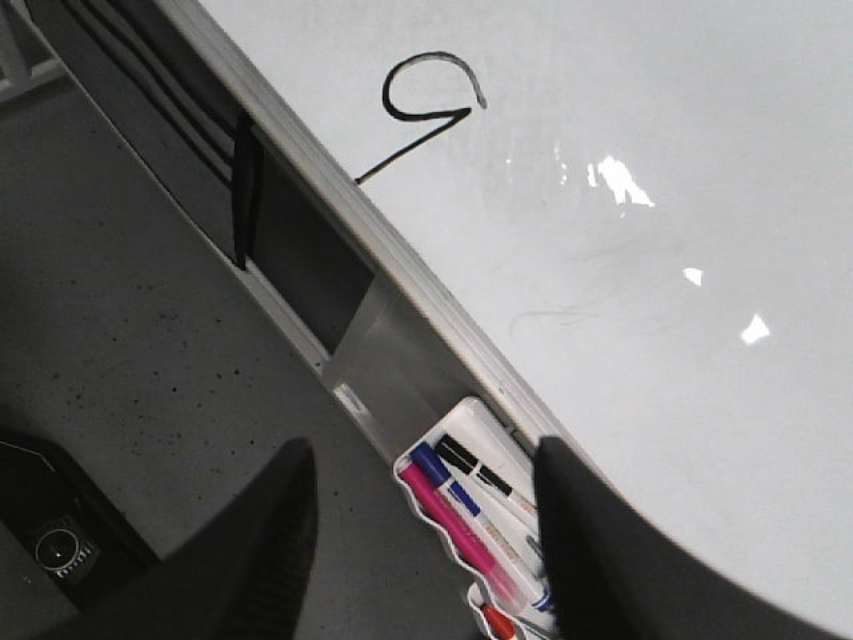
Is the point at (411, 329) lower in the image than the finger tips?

No.

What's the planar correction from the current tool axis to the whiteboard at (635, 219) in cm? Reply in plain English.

Jog 9.5 cm to the right and 0.3 cm up.

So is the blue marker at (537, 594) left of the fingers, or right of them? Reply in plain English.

Should be right.

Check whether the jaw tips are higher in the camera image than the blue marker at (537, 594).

Yes.

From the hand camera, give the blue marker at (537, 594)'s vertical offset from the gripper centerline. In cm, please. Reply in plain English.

Jog 27.7 cm down.

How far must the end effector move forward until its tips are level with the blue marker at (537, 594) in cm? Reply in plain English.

About 25.8 cm along the axis.

